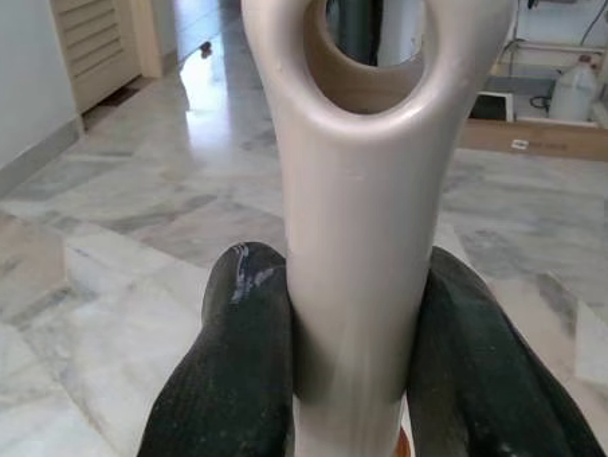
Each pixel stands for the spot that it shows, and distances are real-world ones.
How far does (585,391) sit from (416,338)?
43.06 inches

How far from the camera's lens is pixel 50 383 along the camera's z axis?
102.9cm

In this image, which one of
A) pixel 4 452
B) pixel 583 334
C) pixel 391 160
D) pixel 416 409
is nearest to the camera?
pixel 391 160

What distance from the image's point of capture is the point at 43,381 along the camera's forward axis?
103.2cm

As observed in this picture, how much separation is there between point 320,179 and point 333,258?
1.1 centimetres

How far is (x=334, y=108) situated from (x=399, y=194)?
1.3 centimetres

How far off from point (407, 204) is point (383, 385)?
1.33 inches

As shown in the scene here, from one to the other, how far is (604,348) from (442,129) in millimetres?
1228

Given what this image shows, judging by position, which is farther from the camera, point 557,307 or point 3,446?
point 557,307

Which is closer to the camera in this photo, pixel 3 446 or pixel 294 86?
pixel 294 86

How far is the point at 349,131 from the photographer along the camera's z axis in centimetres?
6.2

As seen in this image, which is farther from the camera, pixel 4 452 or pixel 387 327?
pixel 4 452

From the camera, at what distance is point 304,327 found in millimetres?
81

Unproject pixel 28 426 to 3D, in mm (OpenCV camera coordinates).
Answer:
(-479, 344, 949)

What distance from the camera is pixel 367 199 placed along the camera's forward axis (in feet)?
0.215

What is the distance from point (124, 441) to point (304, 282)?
0.967 metres

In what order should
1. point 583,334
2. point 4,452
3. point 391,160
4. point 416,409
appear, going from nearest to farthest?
point 391,160
point 416,409
point 4,452
point 583,334

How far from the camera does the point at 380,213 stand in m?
0.066

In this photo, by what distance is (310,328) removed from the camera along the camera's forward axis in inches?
3.14

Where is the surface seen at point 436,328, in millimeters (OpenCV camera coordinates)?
(19, 14, 78)

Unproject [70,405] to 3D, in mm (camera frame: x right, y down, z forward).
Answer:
(-422, 319, 986)

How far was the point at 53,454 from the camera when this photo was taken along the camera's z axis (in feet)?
2.964

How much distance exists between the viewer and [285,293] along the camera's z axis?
0.265 feet
